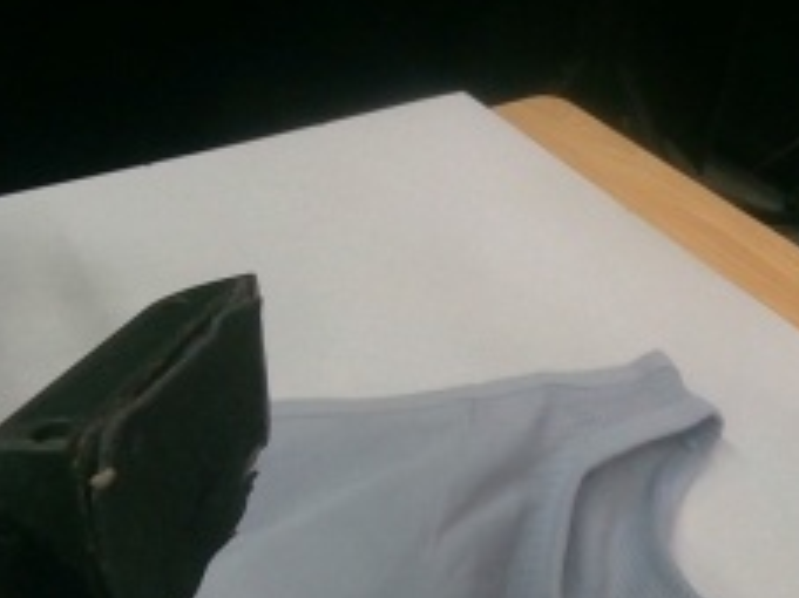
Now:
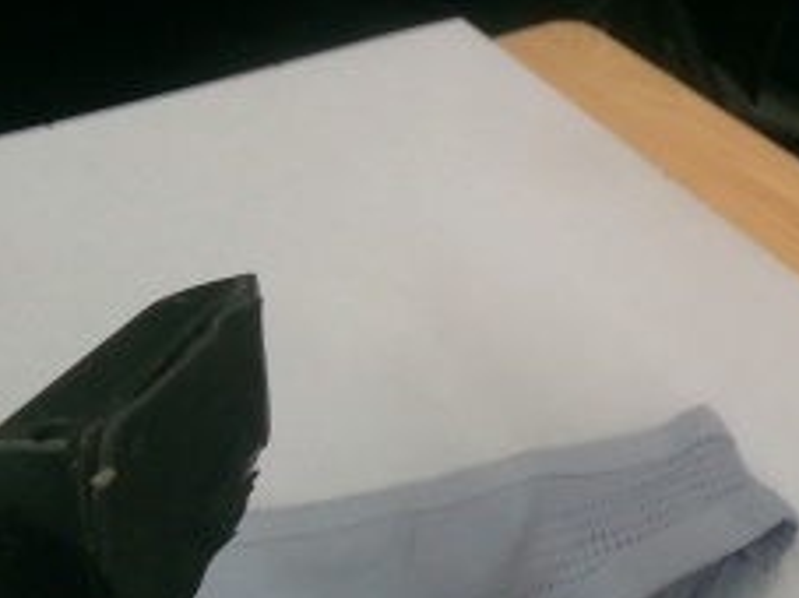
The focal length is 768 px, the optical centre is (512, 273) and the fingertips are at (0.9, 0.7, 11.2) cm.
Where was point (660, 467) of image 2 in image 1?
[630, 386]
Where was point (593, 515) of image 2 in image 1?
[586, 408]
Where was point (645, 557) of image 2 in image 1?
[619, 433]
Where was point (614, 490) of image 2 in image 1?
[598, 397]
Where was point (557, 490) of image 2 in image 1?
[561, 393]
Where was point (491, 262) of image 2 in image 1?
[500, 267]
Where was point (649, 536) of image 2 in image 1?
[623, 421]
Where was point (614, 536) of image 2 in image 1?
[600, 420]
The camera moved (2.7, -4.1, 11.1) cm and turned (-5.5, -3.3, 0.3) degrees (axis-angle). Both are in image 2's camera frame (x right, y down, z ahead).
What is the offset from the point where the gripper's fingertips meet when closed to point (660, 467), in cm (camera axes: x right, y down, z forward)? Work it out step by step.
In image 1: (630, 386)
Lens distortion: small
Corrected for the turn = (630, 386) rotated by (5.5, 3.3, -0.3) degrees = (675, 312)
Parallax in y = 312 − 467 = -155 px
Pixels from centre = 312 − 273 = 39 px
Depth = (focal length × move down − pixels from centre × move ahead) / parallax = (768 × (-4.1) − 39 × 11.1) / (-155) = (-3148.8 − 432.9) / (-155) = -3581.7 / (-155) = 23.1 cm
Right of the camera = (x − centre x) × depth / focal length = (660 − 512) × 23.1 / 768 = 4.5 cm
Down from the camera = (y − centre y) × depth / focal length = (467 − 273) × 23.1 / 768 = 5.8 cm
Offset = (right, down, depth) − fingertips = (4.5, 5.8, 23.1) − (0.9, 0.7, 11.2) = (3.6, 5.1, 11.9) cm
Between the fingers? no
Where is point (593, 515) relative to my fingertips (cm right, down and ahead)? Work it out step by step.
In image 1: (586, 408)
Lens distortion: small
Corrected for the turn = (586, 408) rotated by (5.5, 3.3, -0.3) degrees = (630, 333)
Parallax in y = 333 − 515 = -182 px
Pixels from centre = 333 − 273 = 60 px
Depth = (focal length × move down − pixels from centre × move ahead) / parallax = (768 × (-4.1) − 60 × 11.1) / (-182) = (-3148.8 − 666) / (-182) = -3814.8 / (-182) = 21.0 cm
Right of the camera = (x − centre x) × depth / focal length = (593 − 512) × 21.0 / 768 = 2.2 cm
Down from the camera = (y − centre y) × depth / focal length = (515 − 273) × 21.0 / 768 = 6.6 cm
Offset = (right, down, depth) − fingertips = (2.2, 6.6, 21.0) − (0.9, 0.7, 11.2) = (1.3, 5.9, 9.8) cm
Between the fingers? no
